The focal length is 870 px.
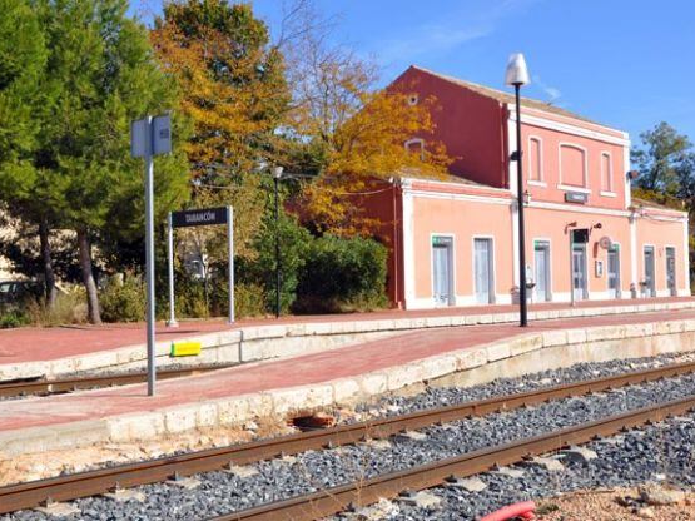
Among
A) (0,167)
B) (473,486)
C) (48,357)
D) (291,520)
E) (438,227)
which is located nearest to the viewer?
(291,520)

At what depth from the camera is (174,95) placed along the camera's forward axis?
23.9 meters

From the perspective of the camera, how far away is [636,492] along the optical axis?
6568 millimetres

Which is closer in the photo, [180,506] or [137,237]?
[180,506]

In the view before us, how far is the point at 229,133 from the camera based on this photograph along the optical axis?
28972 millimetres

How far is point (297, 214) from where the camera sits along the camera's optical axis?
30.6m

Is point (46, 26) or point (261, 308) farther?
point (261, 308)

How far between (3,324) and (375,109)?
53.3ft

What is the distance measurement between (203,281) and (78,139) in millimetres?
6194

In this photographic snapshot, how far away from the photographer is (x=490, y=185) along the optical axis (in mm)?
35796

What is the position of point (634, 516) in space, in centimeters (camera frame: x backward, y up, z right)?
(-597, -173, 194)

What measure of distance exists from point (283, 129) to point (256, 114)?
2.06 m

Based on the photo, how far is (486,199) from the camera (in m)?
33.8

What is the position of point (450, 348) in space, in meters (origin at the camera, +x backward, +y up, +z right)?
(-14.25, -1.44, 1.67)

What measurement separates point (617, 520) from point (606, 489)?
3.73ft

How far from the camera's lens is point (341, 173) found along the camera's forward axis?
104 ft

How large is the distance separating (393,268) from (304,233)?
4085mm

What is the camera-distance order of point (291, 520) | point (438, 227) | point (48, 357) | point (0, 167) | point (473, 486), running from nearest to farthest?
point (291, 520) → point (473, 486) → point (48, 357) → point (0, 167) → point (438, 227)

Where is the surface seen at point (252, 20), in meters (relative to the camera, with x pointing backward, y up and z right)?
(-31.24, 8.69, -3.45)

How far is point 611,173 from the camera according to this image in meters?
41.6

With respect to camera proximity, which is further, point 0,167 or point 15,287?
point 15,287

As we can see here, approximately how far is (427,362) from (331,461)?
497 cm

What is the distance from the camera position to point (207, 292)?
83.4 ft
